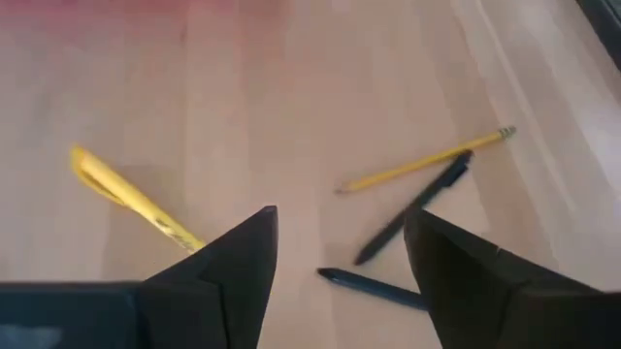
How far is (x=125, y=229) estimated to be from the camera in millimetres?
202

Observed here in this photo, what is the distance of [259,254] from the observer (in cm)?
8.9

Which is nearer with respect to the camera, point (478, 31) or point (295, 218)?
point (295, 218)

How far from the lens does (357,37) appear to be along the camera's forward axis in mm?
309

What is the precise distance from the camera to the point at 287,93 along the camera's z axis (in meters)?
0.269

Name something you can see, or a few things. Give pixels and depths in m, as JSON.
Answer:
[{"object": "yellow pencil", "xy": [428, 159], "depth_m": 0.264}]

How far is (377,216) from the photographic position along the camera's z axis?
0.238 meters

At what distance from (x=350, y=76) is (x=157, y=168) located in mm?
181

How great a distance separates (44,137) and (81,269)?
100 millimetres

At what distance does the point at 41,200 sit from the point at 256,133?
5.82 inches

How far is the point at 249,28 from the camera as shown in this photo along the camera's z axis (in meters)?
0.290

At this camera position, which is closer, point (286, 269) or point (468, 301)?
point (468, 301)

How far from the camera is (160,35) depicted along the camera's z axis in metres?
0.271

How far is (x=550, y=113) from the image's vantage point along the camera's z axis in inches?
12.34

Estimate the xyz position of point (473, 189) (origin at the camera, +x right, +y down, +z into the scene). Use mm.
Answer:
(138, 13, 262)

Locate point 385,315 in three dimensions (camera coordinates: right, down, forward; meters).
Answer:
(0.051, 0.095, 0.209)

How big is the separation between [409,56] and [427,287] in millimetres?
275

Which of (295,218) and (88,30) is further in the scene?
(88,30)
